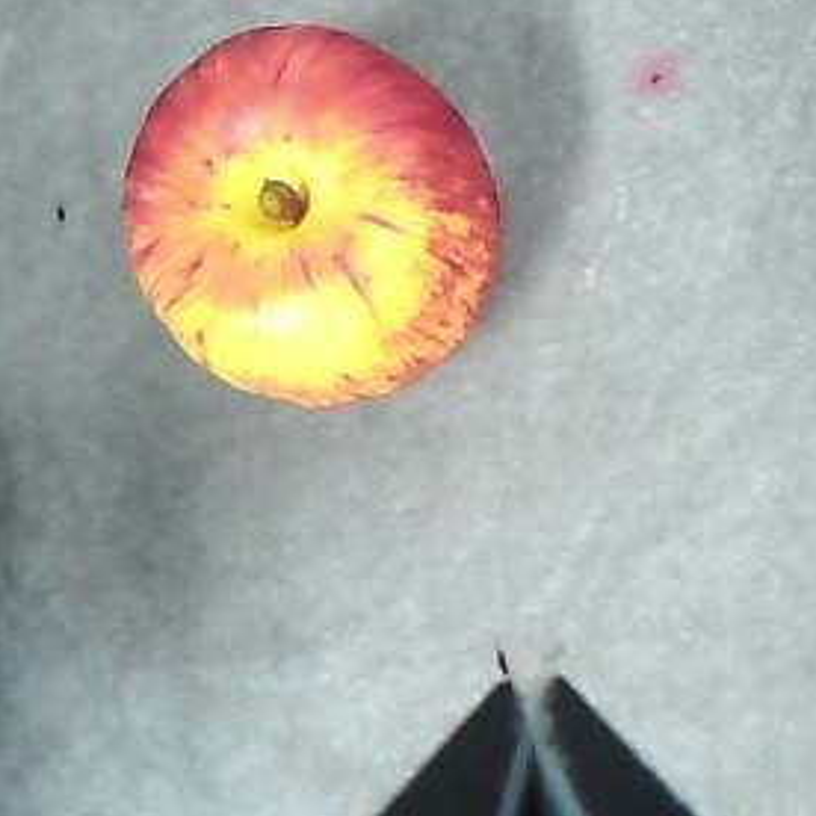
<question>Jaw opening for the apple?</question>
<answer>approximately 7.1 cm</answer>
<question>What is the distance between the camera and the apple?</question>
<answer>approximately 25.5 cm</answer>
